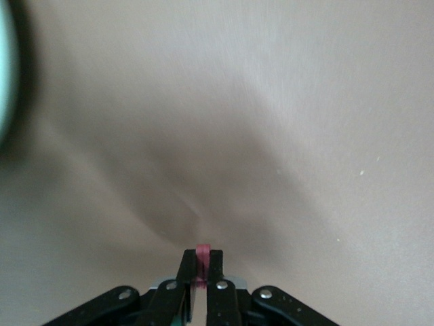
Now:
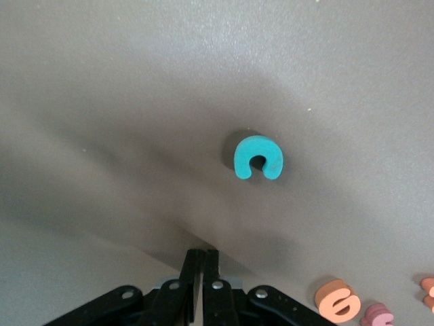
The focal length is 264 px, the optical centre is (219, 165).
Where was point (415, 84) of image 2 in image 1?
[418, 240]
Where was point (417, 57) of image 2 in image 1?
[422, 222]
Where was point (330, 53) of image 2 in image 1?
[363, 206]
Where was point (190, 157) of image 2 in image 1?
[242, 254]
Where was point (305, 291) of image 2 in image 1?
out of view
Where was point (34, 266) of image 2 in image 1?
hidden
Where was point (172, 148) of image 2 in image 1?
[231, 245]
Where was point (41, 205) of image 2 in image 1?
[112, 263]
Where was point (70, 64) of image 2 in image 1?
[173, 171]
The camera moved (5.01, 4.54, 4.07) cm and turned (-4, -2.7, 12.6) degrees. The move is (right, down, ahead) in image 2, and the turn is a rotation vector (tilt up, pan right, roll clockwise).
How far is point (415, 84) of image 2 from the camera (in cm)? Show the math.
In image 1: (418, 240)
Lens distortion: small
With the camera's turn undone = (418, 240) rotated by (4, 2.7, -12.6) degrees = (446, 176)
Shift in y = 176 − 84 = 92 px
Pixels from centre = 176 − 165 = 11 px
Depth = (focal length × move down − pixels from centre × move ahead) / shift = (264 × 4.54 − 11 × 4.07) / 92 = (1198.56 − 44.77) / 92 = 1153.79 / 92 = 12.5 cm
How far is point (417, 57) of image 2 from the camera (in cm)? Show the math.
In image 1: (422, 222)
Lens distortion: small
With the camera's turn undone = (422, 222) rotated by (4, 2.7, -12.6) degrees = (447, 157)
Shift in y = 157 − 57 = 100 px
Pixels from centre = 157 − 165 = -8 px
Depth = (focal length × move down − pixels from centre × move ahead) / shift = (264 × 4.54 − (-8) × 4.07) / 100 = (1198.56 − (-32.56)) / 100 = 1231.12 / 100 = 12.3 cm
